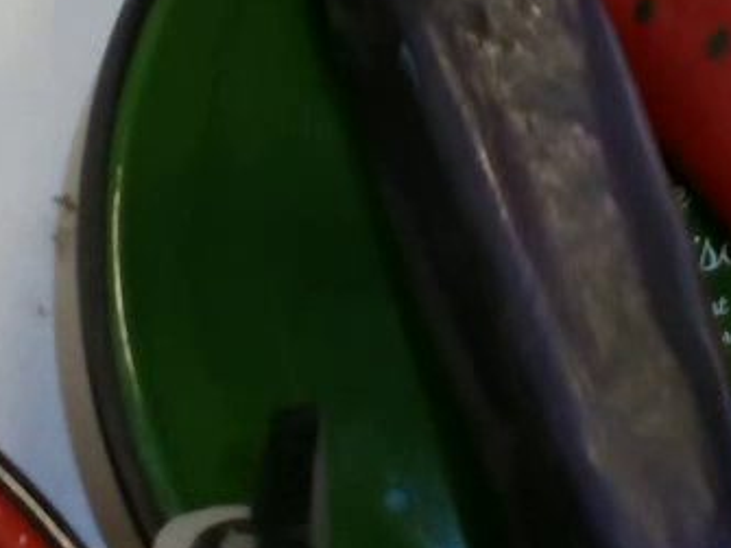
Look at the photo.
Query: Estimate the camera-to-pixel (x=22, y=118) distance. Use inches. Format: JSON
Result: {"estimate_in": 9.9}
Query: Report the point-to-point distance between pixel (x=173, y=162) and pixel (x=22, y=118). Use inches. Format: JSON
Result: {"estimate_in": 1.6}
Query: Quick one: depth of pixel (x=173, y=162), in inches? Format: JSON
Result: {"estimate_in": 8.9}
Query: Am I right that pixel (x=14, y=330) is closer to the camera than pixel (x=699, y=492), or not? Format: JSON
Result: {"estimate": false}
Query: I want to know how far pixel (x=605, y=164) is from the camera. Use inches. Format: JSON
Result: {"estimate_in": 8.4}
